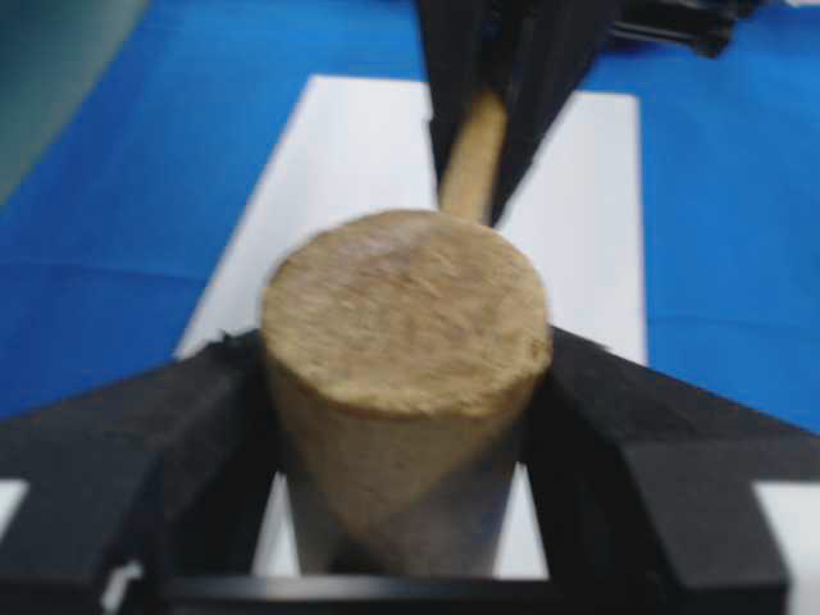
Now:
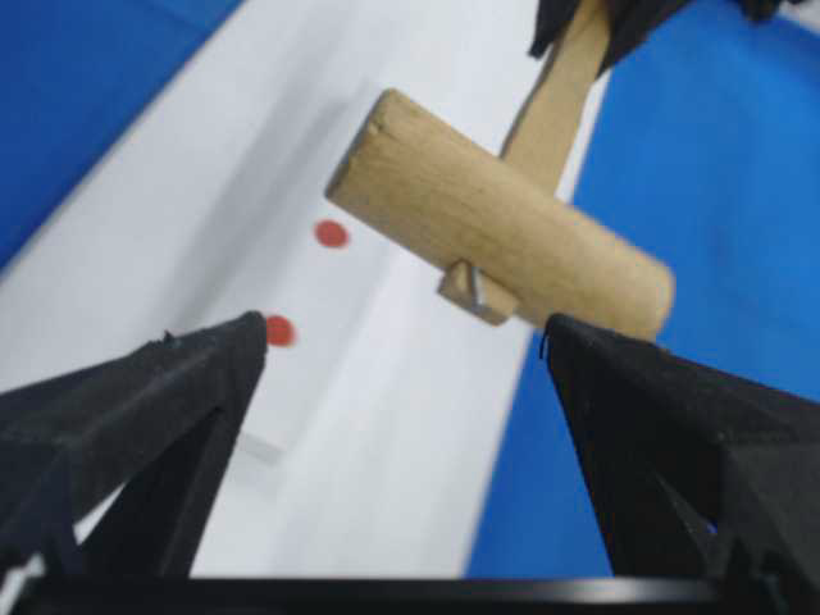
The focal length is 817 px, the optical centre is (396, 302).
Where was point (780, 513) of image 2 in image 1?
on the gripper
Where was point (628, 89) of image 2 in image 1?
[661, 148]
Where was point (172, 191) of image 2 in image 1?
hidden
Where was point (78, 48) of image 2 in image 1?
[79, 335]
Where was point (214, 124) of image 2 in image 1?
hidden
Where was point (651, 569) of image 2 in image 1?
on the gripper
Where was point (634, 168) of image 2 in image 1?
[700, 229]
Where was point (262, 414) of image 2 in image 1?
out of view
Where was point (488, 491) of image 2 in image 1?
out of view
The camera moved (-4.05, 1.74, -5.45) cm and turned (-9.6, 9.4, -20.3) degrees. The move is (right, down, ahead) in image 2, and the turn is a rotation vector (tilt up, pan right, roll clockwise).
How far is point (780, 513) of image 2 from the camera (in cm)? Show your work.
In image 1: it moves with the camera, so can't triangulate
Estimated depth ~ 8.7 cm
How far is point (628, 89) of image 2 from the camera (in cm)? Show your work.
In image 1: (661, 148)
Lens distortion: small
With the camera's turn undone = (661, 148) rotated by (9.6, -9.4, 20.3) degrees = (588, 93)
Disparity in x = 588 - 628 = -40 px
Pixels from centre = 588 - 396 = 192 px
Depth = (focal length * move right - pixels from centre * move ahead) / disparity = (817 * (-4.05) - 192 * (-5.45)) / (-40) = (-3308.85 - (-1046.4)) / (-40) = -2262.45 / (-40) = 56.6 cm
